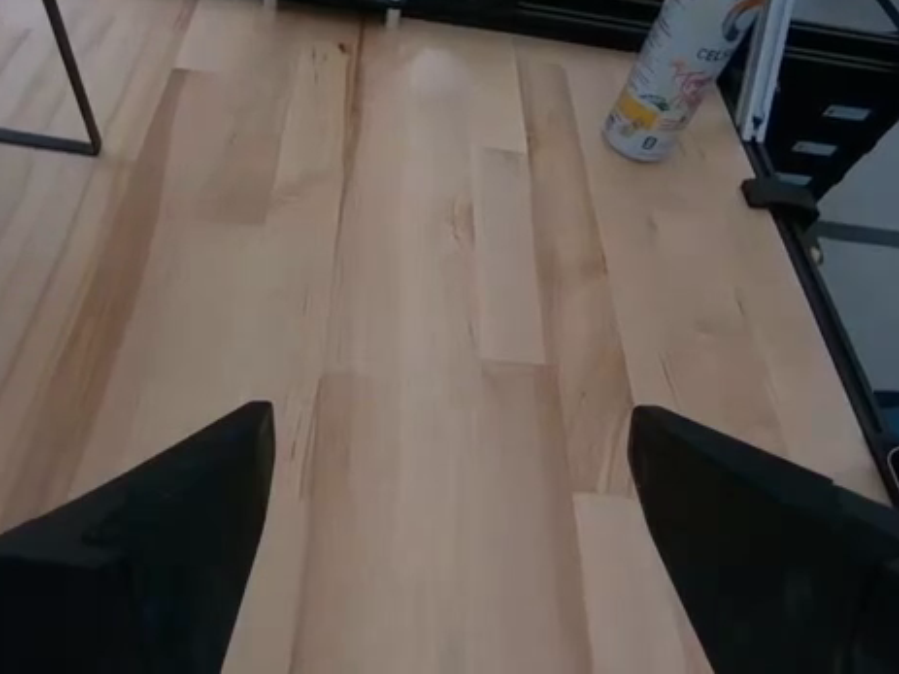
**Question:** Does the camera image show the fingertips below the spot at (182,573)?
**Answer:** No.

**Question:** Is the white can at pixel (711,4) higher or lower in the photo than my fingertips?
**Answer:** Higher.

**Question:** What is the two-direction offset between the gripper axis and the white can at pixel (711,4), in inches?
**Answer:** 7.0 inches to the right, 4.5 inches up.

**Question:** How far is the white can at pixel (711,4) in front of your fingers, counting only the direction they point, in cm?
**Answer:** 34.4 centimetres.

